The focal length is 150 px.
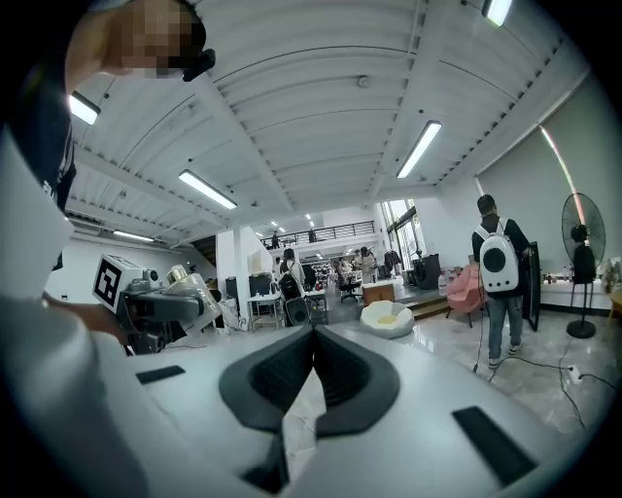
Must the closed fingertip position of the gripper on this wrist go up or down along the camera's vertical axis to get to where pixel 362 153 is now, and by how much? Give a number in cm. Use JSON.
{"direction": "up", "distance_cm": 165.2}

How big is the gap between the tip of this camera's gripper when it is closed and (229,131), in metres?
2.083

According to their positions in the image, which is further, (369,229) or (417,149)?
(369,229)

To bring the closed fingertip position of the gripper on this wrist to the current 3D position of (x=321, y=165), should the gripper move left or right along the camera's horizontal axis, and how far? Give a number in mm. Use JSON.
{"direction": "right", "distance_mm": 152}

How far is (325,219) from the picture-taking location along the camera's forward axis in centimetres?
658.6

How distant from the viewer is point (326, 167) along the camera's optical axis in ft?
7.885

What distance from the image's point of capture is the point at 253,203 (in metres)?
2.590

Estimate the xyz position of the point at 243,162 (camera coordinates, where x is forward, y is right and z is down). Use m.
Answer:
(1.951, -1.068, -1.353)

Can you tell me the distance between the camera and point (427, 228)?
399.1cm

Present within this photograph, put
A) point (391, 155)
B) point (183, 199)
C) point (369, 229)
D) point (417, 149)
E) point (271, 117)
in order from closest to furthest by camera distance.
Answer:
point (271, 117)
point (417, 149)
point (391, 155)
point (183, 199)
point (369, 229)

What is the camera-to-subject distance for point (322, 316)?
10.670ft

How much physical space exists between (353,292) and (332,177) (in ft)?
10.295

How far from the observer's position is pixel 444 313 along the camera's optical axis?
2.205m

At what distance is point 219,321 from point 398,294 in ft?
15.336

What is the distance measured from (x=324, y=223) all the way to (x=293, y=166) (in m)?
4.396

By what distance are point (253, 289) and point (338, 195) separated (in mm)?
3258

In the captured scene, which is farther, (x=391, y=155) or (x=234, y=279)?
(x=234, y=279)

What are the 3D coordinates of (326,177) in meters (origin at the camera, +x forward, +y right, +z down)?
(2.697, 0.260, -1.431)

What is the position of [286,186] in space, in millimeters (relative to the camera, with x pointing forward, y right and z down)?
(2812, -537, -1304)

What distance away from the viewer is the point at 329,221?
6589 mm

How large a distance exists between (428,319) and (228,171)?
4.430 metres

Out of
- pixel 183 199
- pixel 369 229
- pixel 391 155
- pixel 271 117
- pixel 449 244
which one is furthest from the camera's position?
pixel 369 229

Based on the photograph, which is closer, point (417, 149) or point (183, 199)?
point (417, 149)

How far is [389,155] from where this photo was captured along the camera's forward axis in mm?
1954

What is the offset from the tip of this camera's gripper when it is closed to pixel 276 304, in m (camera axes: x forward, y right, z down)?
(3.139, -0.834, 1.206)

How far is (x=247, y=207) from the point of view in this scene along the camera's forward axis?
11.090 ft

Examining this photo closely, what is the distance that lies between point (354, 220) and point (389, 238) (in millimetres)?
2017
